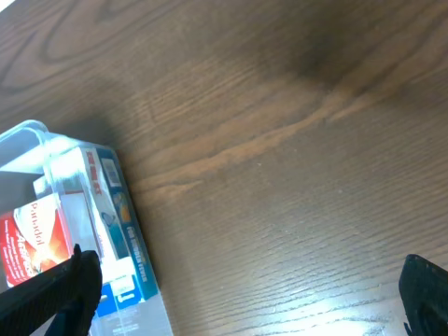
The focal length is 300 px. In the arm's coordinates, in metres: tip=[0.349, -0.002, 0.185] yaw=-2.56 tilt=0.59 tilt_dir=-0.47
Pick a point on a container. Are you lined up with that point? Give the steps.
Container: pixel (10, 153)
Going straight down, the gripper lands at: (317, 219)
Error right in the picture ≈ -0.284 m
Error up in the picture ≈ 0.061 m
Picture right, in the arm's axes = (cos(yaw), sin(yaw)) = (cos(-2.56), sin(-2.56)) = (-0.836, -0.549)
Picture up, in the arm's axes = (-sin(yaw), cos(yaw)) = (0.549, -0.836)
Move = error right · picture right + error up · picture up = -0.284 · (-0.836, -0.549) + 0.061 · (0.549, -0.836) = (0.271, 0.105) m
Target = tip + move = (0.349, -0.002) + (0.271, 0.105) = (0.620, 0.103) m
Distance to move = √(0.271² + 0.105²) = 0.291 m
Lined up (within 0.02 m)? 0.291 ≥ 0.02, so no
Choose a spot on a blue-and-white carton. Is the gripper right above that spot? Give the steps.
Blue-and-white carton: pixel (119, 232)
Going straight down, the gripper lands at: (317, 219)
Error right in the picture ≈ -0.188 m
Error up in the picture ≈ -0.016 m
Picture right, in the arm's axes = (cos(yaw), sin(yaw)) = (cos(-2.56), sin(-2.56)) = (-0.836, -0.549)
Picture up, in the arm's axes = (-sin(yaw), cos(yaw)) = (0.549, -0.836)
Move = error right · picture right + error up · picture up = -0.188 · (-0.836, -0.549) + (-0.016) · (0.549, -0.836) = (0.148, 0.117) m
Target = tip + move = (0.349, -0.002) + (0.148, 0.117) = (0.497, 0.115) m
Distance to move = √(0.148² + 0.117²) = 0.189 m
Lined up (within 0.02 m)? 0.189 ≥ 0.02, so no
